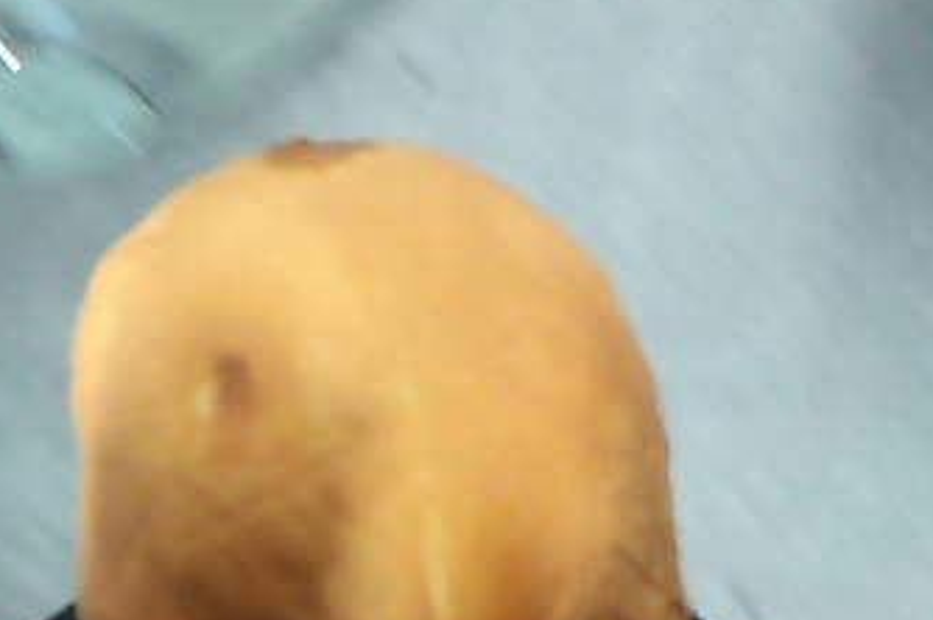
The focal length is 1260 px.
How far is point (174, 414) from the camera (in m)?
0.09
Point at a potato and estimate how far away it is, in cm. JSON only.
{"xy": [384, 607], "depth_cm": 8.3}
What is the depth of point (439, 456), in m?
0.08
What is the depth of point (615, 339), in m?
0.10
